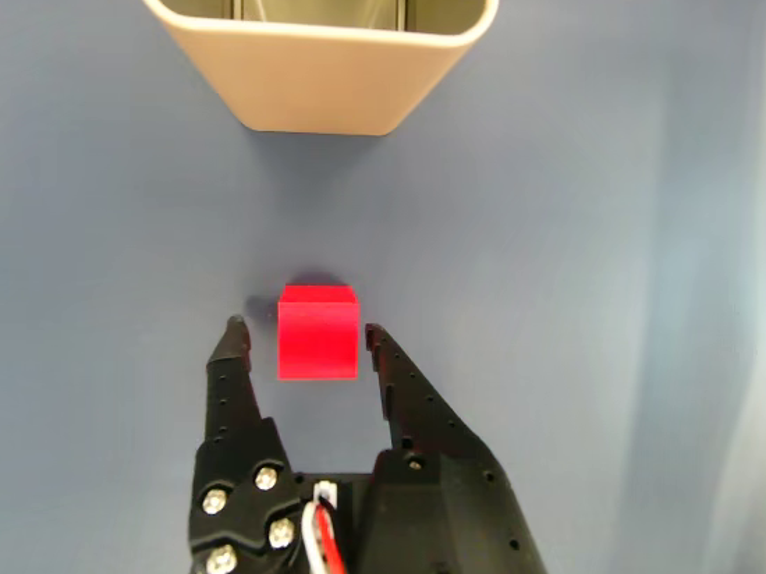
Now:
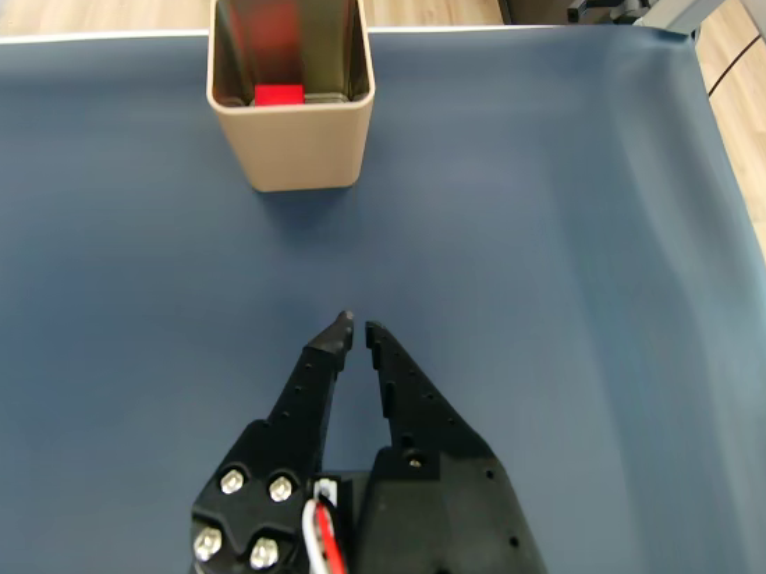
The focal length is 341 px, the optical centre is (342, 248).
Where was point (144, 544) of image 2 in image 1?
[126, 453]
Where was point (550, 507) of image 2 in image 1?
[545, 455]
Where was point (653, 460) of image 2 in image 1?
[662, 423]
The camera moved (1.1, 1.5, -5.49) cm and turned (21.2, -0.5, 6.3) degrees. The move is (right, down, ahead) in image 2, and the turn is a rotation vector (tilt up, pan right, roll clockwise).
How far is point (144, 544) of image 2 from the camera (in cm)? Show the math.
In image 1: (126, 453)
Lens distortion: small
With the camera's turn undone = (126, 453) rotated by (-21.2, 0.5, -6.3) degrees = (83, 723)
Shift in y = 723 − 544 = 179 px
Pixels from centre = 723 − 248 = 475 px
Depth = (focal length × move down − pixels from centre × move ahead) ÷ shift = (341 × 1.5 − 475 × (-5.49)) ÷ 179 = (511.5 − (-2607.75)) ÷ 179 = 3119.25 ÷ 179 = 17.4 cm
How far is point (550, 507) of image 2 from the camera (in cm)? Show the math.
In image 1: (545, 455)
Lens distortion: small
With the camera's turn undone = (545, 455) rotated by (-21.2, 0.5, -6.3) degrees = (666, 654)
Shift in y = 654 − 507 = 147 px
Pixels from centre = 654 − 248 = 406 px
Depth = (focal length × move down − pixels from centre × move ahead) ÷ shift = (341 × 1.5 − 406 × (-5.49)) ÷ 147 = (511.5 − (-2228.94)) ÷ 147 = 2740.44 ÷ 147 = 18.6 cm
